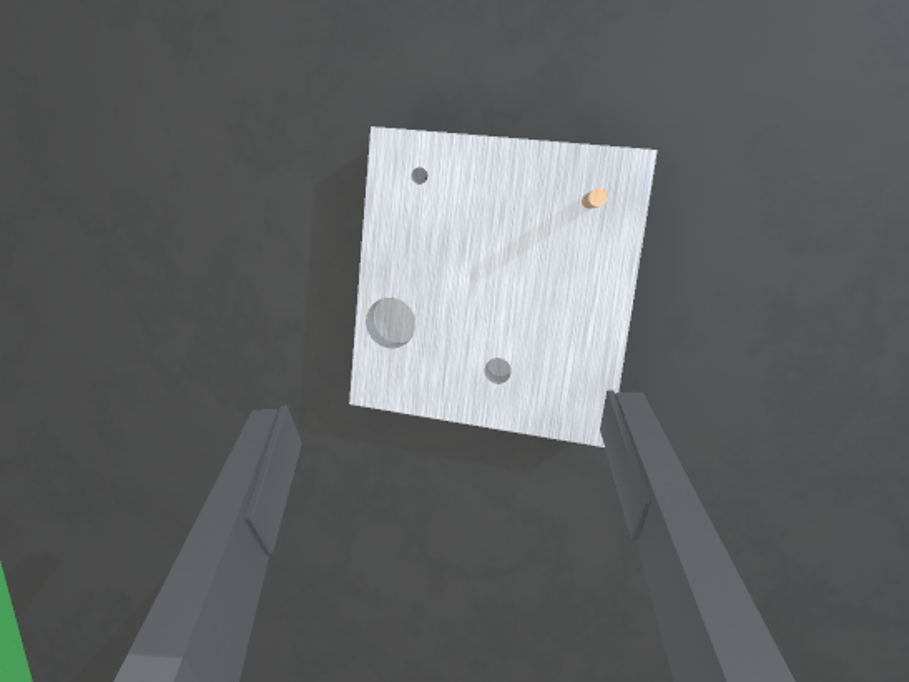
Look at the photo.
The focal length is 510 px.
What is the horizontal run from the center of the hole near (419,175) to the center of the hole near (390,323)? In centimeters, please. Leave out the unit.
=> 7.6
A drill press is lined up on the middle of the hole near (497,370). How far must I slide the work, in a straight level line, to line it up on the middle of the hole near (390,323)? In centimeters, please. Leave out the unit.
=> 6.0
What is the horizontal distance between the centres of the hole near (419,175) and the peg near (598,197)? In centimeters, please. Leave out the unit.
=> 8.3
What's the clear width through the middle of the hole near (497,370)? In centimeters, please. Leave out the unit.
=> 1.4
